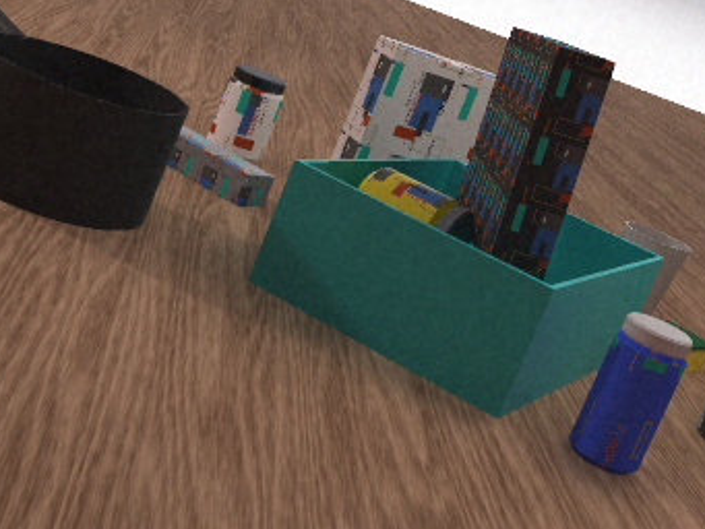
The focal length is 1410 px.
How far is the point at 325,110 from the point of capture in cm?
234.5

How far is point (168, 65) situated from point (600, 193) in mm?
900

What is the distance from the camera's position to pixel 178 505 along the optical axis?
0.82m

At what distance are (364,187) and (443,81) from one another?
0.40 meters

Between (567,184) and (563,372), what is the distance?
20.7 centimetres

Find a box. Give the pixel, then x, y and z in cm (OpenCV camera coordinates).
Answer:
(220, 170), at (-14.4, -10.2, 152.6)

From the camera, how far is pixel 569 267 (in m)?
1.53

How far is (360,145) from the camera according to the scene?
5.435ft

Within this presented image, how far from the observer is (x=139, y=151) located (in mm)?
1238

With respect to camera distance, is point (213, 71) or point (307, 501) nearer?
point (307, 501)

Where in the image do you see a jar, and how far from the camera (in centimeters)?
(631, 393), 114.3 centimeters

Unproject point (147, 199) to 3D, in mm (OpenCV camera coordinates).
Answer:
(-188, -60, 1290)

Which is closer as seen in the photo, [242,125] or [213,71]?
[242,125]

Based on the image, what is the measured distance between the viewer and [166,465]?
859 millimetres

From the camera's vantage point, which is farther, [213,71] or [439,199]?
[213,71]

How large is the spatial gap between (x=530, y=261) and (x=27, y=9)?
1.23 m

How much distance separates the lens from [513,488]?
41.29 inches

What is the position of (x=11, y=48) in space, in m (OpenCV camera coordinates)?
(-0.326, -0.206, 1.329)

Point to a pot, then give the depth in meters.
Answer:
[54, 127], 1.197 meters

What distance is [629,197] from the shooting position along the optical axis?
108.03 inches
